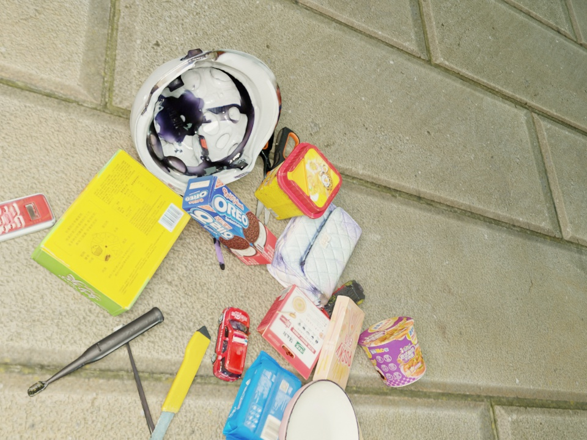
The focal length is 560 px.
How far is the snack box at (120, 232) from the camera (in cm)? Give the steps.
Opposite edges: (160, 180), (74, 288)
Physical size across the view ≈ 21.1 cm
Size in pixels = sqrt((160 - 74)^2 + (288 - 180)^2) = 138 px
Distance = focal length * physical size / size in pixels = 560 * 21.1 / 138 = 85.6 cm
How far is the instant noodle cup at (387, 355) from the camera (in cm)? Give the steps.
Opposite edges: (383, 319), (401, 386)
Physical size across the view ≈ 12.9 cm
Size in pixels = sqrt((401 - 383)^2 + (386 - 319)^2) = 69 px
Distance = focal length * physical size / size in pixels = 560 * 12.9 / 69 = 104.7 cm
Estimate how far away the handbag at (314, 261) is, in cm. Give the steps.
Opposite edges: (335, 205), (297, 286)
Physical size across the view ≈ 16.8 cm
Size in pixels = sqrt((335 - 297)^2 + (286 - 205)^2) = 89 px
Distance = focal length * physical size / size in pixels = 560 * 16.8 / 89 = 105.7 cm
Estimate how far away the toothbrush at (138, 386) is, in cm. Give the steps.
Opposite edges: (118, 325), (154, 427)
Physical size across the view ≈ 16.0 cm
Size in pixels = sqrt((154 - 118)^2 + (427 - 325)^2) = 108 px
Distance = focal length * physical size / size in pixels = 560 * 16.0 / 108 = 83.0 cm
